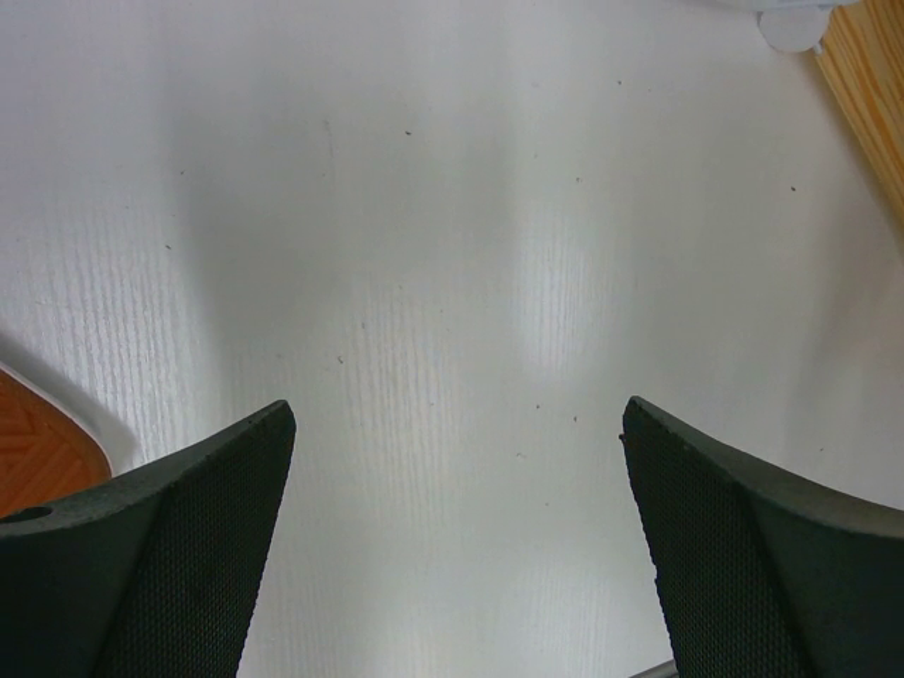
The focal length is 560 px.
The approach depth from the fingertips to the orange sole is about 1.5 cm.
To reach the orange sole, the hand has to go left.
